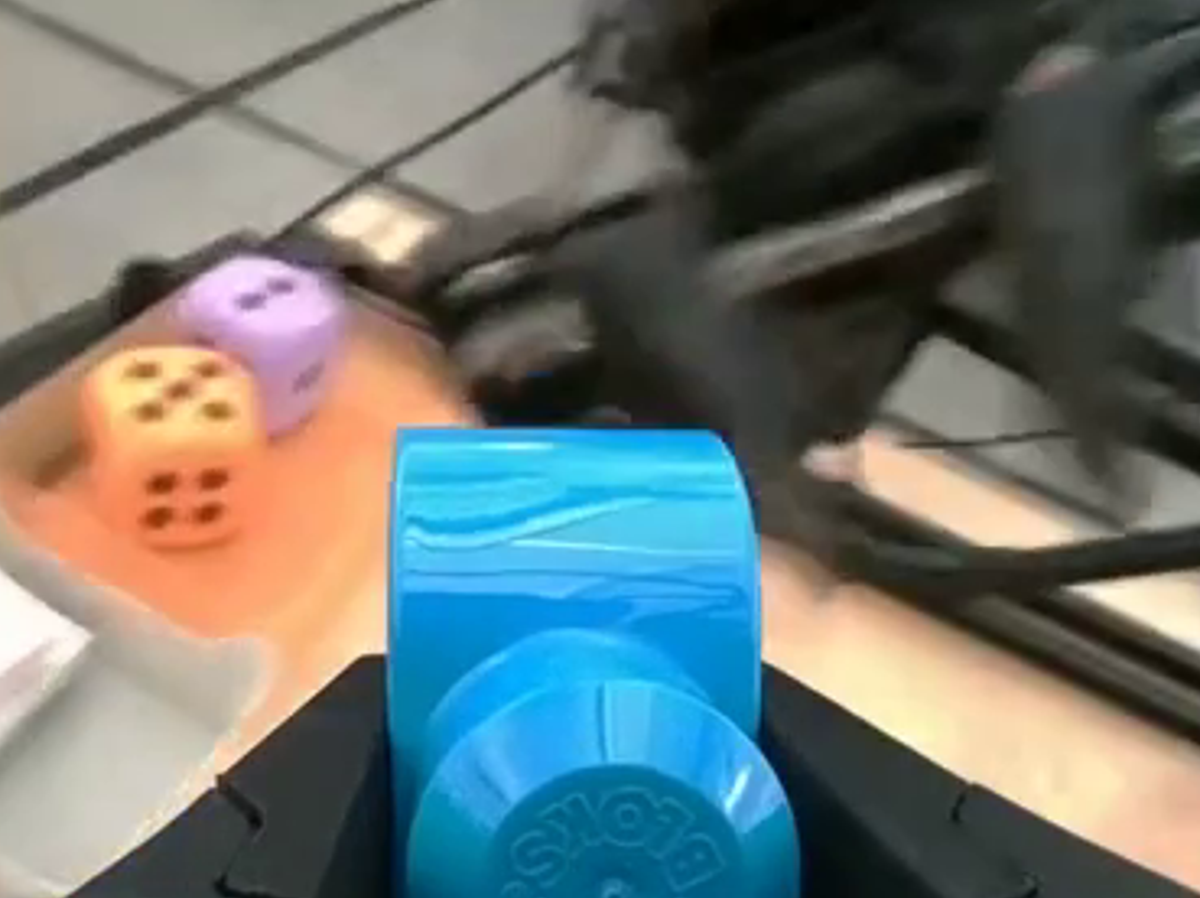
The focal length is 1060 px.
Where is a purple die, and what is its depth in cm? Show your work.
Location: (261, 323)
Edge pixels: (224, 261), (317, 375)
Size in pixels = √((317 − 224)² + (375 − 261)²) = 147 px
Real size ≈ 8.9 cm
Depth = focal length × real size / size in pixels = 1060 × 8.9 / 147 = 64.2 cm
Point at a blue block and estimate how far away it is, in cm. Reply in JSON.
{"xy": [570, 736], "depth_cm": 7.3}
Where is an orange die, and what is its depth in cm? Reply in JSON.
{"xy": [173, 437], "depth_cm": 52.8}
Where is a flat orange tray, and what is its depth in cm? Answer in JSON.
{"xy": [43, 411], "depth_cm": 55.6}
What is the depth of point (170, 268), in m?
0.70
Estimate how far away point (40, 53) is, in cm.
276.6
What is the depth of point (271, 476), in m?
0.64
